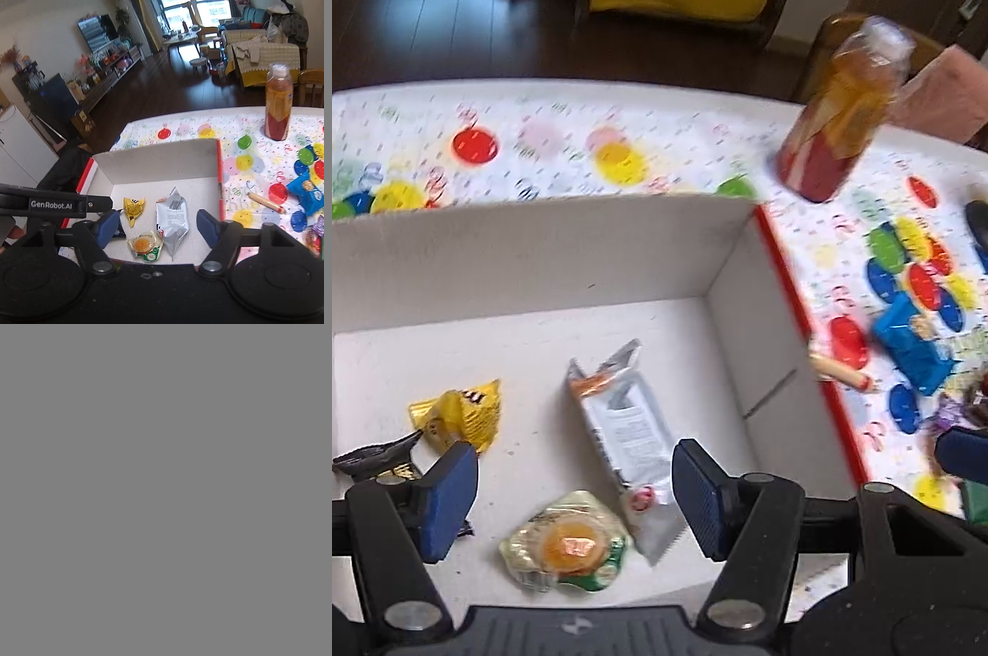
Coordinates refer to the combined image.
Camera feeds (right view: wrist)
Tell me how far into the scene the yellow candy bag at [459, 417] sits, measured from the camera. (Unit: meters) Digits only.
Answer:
0.282
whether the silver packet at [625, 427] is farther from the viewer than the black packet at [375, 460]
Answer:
yep
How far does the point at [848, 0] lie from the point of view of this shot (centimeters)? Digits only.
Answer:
191.9
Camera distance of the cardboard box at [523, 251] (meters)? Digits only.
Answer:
0.311
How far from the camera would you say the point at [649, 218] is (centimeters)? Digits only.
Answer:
31.9
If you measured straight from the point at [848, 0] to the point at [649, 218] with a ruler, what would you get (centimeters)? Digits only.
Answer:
221.6
